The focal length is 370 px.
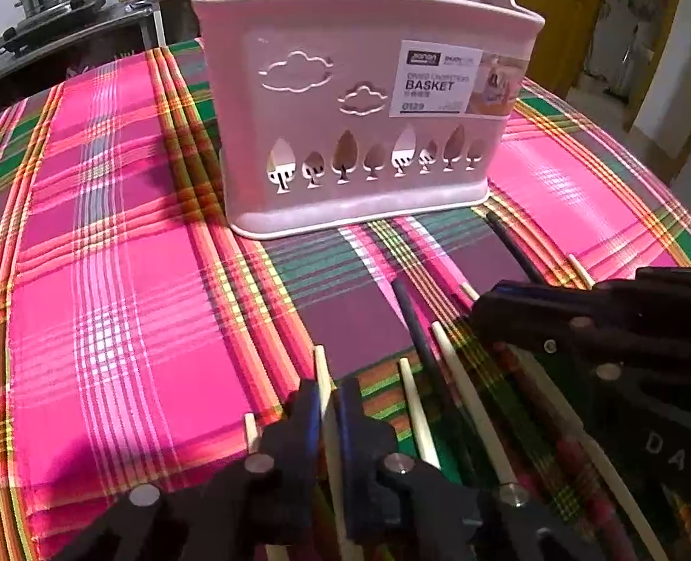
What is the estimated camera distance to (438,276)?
0.539 feet

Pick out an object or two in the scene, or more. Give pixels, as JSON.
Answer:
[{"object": "pale wooden chopstick", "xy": [321, 371]}]

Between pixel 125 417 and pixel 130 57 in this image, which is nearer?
pixel 125 417

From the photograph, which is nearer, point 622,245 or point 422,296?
point 422,296

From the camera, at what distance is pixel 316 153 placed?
149 millimetres

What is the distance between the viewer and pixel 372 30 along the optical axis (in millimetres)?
109

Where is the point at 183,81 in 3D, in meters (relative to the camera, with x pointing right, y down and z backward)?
(-0.148, -0.188, -0.288)

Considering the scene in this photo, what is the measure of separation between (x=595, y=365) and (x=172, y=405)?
13.9 cm

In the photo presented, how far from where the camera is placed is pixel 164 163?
205 millimetres

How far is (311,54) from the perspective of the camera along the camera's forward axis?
0.112 m

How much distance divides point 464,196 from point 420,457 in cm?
13.6

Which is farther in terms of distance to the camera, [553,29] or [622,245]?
[553,29]

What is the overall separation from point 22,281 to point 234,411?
14.3cm

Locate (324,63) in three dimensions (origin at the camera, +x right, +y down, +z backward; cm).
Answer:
(-0.6, -7.7, -11.7)

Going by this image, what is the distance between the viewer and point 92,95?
0.280 m

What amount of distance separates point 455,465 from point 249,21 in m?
0.164

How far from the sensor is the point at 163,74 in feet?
0.995

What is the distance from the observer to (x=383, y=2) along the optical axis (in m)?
0.100
